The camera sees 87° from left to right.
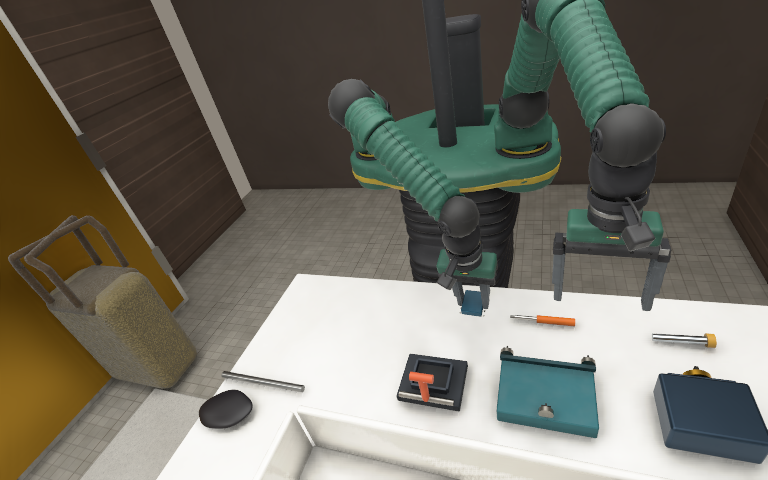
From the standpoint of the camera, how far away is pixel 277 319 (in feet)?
3.660

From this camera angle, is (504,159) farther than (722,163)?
No

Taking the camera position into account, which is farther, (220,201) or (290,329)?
(220,201)

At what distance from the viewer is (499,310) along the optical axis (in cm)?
99.1

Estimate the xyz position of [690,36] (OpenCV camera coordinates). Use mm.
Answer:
(1636, -1086, 2184)

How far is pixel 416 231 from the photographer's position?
1267 mm

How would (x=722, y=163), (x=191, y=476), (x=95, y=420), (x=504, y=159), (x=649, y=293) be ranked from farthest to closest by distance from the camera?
(x=722, y=163)
(x=95, y=420)
(x=504, y=159)
(x=191, y=476)
(x=649, y=293)

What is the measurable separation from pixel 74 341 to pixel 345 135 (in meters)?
2.143

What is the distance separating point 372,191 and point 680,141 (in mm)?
2101

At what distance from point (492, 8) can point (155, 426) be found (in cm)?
281.7

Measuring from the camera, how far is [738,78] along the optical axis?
2231 millimetres

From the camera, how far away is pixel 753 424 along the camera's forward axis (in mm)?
631

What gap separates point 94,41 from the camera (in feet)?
7.519

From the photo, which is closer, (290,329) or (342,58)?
(290,329)

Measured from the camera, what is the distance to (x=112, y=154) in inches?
94.79

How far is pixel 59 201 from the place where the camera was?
1892 mm

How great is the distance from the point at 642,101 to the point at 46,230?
228.4 centimetres

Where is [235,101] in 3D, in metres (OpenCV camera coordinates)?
(-1.198, -1.117, 3.300)

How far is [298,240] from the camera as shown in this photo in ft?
9.751

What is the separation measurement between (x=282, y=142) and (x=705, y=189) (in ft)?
9.889

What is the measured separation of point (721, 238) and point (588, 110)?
2.293 m

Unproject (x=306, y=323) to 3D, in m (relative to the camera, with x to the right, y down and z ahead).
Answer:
(-0.205, 0.221, 1.082)

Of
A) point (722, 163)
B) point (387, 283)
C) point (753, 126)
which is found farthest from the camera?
point (722, 163)
